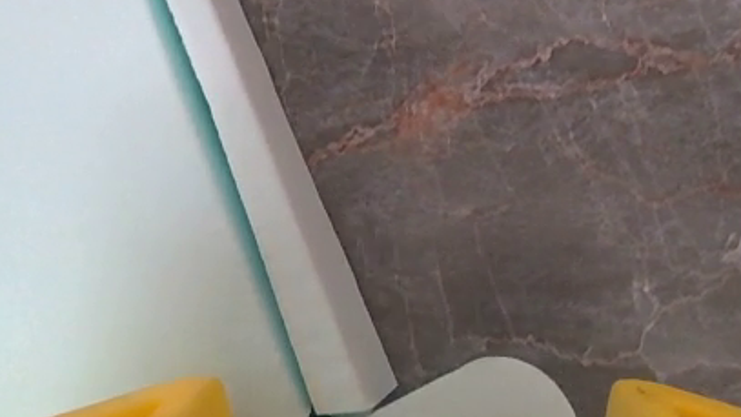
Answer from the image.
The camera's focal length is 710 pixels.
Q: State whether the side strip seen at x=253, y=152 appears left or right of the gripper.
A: Left.
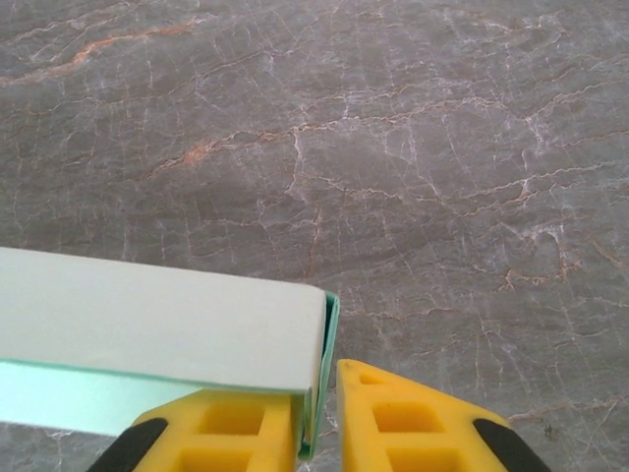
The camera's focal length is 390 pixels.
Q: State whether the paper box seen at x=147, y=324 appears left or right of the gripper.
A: Left.
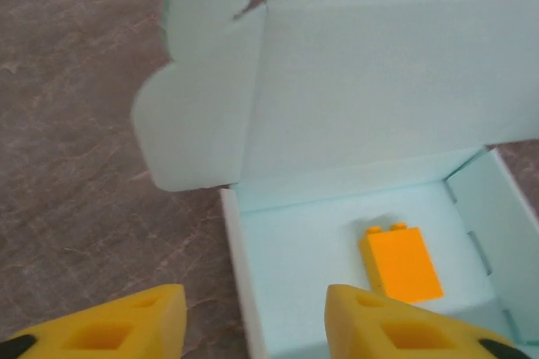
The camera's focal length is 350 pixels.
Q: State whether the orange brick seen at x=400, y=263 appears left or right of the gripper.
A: Right.
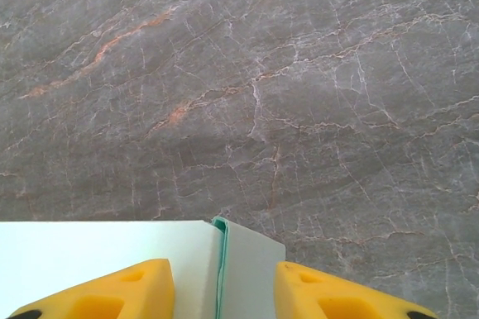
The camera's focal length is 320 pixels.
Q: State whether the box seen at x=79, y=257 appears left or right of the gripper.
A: Left.
